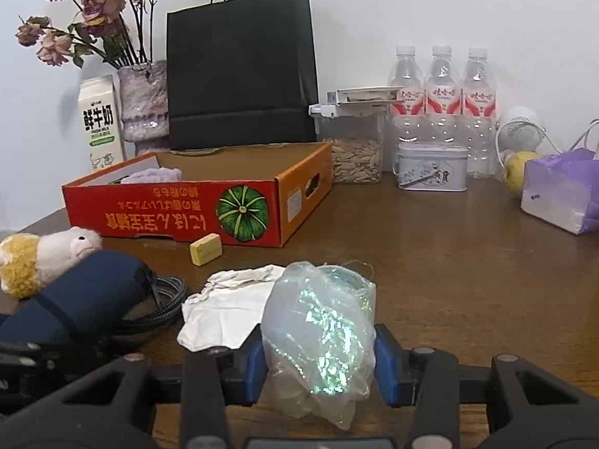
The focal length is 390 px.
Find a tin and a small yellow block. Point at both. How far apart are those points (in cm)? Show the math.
Tin: pixel (431, 172), depth ≈ 53.9 cm
Small yellow block: pixel (205, 248), depth ≈ 35.5 cm
Difference in the image plane ≈ 29.1 cm
Depth difference = 53.9 − 35.5 = 18.4 cm
Straight-line distance = √(difference in the image plane² + depth difference²) = √(29.1² + 18.4²) = 34.4 cm
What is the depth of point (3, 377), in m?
0.109
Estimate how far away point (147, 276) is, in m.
0.229
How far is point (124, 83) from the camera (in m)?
0.600
